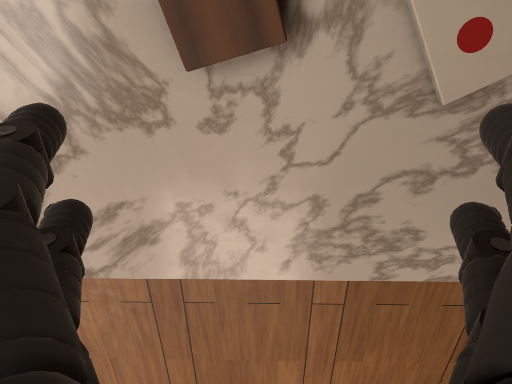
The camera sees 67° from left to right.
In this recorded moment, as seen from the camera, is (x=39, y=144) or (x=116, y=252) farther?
(x=116, y=252)

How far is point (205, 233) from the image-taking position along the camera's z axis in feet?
1.38

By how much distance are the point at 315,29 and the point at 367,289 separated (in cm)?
162.7

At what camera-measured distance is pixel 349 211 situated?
40.1cm

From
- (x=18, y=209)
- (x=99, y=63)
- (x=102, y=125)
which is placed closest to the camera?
(x=18, y=209)

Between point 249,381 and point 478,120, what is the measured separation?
2166mm

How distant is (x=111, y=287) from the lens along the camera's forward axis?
5.855 ft

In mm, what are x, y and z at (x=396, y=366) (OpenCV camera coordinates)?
(748, 929, 2078)

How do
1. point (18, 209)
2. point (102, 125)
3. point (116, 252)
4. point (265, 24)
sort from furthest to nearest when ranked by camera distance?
point (116, 252) → point (102, 125) → point (265, 24) → point (18, 209)

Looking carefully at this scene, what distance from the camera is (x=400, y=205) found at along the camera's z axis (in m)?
0.40

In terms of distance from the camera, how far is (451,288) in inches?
68.75

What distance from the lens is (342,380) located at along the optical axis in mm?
2159

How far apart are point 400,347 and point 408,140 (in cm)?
192.9

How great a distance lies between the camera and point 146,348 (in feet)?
6.67

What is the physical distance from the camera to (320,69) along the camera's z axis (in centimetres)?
32.2

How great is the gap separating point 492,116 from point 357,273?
35.4 cm

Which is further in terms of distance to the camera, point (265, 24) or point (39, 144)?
point (265, 24)

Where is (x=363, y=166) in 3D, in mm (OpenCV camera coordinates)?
(102, -24, 372)

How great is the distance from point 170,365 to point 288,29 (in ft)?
7.07

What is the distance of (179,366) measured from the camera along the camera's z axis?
2.12 metres

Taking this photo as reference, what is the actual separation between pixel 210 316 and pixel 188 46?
1754 mm

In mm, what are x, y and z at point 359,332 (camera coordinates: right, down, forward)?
(512, 694, 1928)
